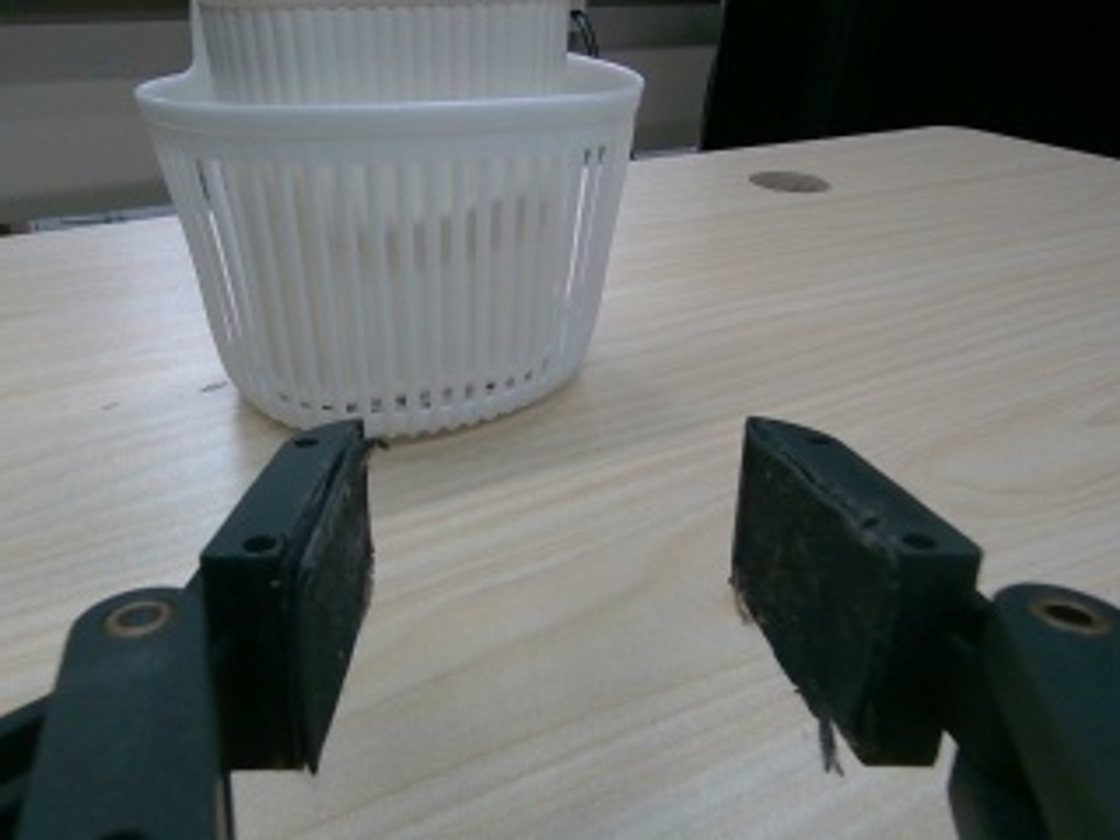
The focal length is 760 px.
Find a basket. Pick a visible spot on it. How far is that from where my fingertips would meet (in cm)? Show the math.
Where the fingertips would meet: pixel (566, 464), depth ≈ 11.2 cm
Basket: pixel (397, 225), depth ≈ 20.4 cm
Forward = object depth - fingertip depth = 20.4 - 11.2 = 9.2 cm
Right of the fingertips ≈ -3.7 cm
Down from the fingertips ≈ -5.9 cm
Straight-line distance = √(forward² + right² + down²) = √(9.2² + (-3.7)² + (-5.9)²) = 11.5 cm
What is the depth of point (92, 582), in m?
0.184
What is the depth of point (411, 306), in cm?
21.8
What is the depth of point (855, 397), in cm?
26.6
